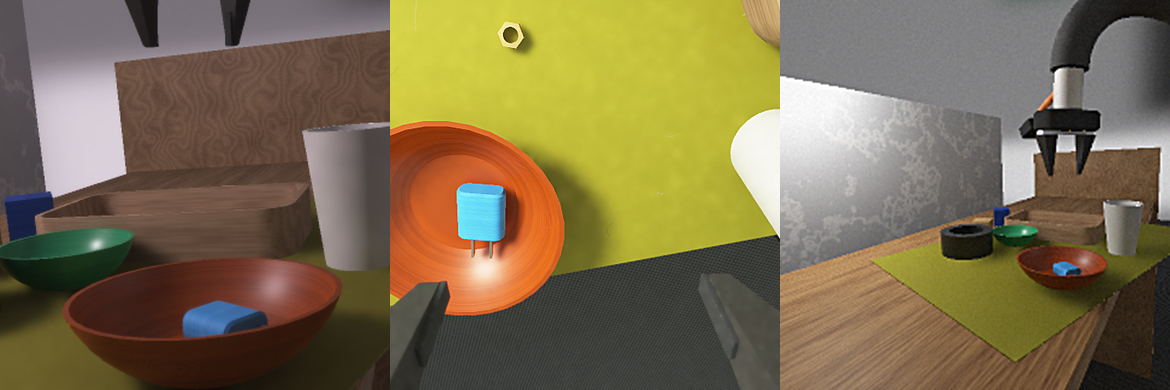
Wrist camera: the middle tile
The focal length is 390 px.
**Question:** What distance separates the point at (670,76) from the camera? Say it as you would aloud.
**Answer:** two hundred forty-one millimetres

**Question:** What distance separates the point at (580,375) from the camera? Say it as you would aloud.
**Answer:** one thousand five hundred fifty-five millimetres

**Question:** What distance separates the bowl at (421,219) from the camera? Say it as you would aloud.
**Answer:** two hundred seventy-two millimetres

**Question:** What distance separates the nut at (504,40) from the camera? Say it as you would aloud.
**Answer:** two hundred twenty millimetres

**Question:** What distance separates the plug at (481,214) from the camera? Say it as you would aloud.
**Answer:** two hundred fifty millimetres

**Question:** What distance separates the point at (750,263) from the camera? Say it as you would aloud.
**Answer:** one thousand three hundred forty-one millimetres

